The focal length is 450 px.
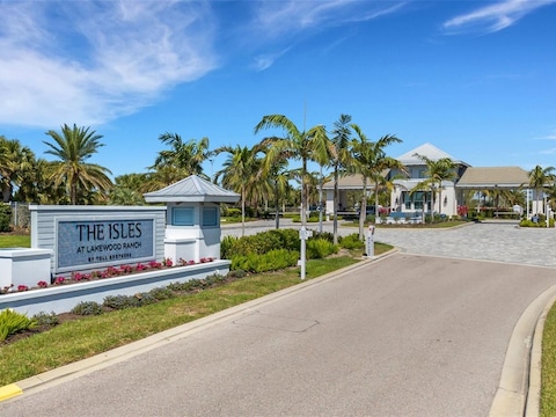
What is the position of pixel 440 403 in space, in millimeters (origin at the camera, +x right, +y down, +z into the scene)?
(1927, 2321, 5491)

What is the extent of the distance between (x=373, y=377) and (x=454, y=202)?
4898 centimetres

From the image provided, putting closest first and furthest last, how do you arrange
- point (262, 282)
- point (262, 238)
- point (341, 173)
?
point (262, 282), point (262, 238), point (341, 173)

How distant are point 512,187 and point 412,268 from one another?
39507 mm

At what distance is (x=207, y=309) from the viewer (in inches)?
371

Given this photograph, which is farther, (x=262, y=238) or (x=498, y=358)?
(x=262, y=238)

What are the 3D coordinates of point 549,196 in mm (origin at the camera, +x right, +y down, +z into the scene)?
(39802, -1797, 68876)

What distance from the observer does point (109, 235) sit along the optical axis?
1065 centimetres

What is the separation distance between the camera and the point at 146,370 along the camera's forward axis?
617cm

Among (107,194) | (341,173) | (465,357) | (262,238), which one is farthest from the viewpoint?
(107,194)

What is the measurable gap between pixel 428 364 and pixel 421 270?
31.5 feet

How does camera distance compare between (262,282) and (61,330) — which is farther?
(262,282)

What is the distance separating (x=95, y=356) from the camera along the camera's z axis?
6.54m

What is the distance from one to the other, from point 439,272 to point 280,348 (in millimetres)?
9786

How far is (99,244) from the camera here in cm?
1038

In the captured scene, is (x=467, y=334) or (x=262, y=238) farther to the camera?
(x=262, y=238)

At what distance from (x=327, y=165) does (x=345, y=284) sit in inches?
223

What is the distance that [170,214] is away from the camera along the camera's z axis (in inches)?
536

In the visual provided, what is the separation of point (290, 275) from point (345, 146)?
30.0 feet

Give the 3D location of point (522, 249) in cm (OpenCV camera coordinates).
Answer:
(1190, 200, 2276)

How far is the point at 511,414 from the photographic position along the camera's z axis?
5.33 m

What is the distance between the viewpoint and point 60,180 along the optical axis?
31.5 meters

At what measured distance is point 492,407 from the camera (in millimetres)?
5494
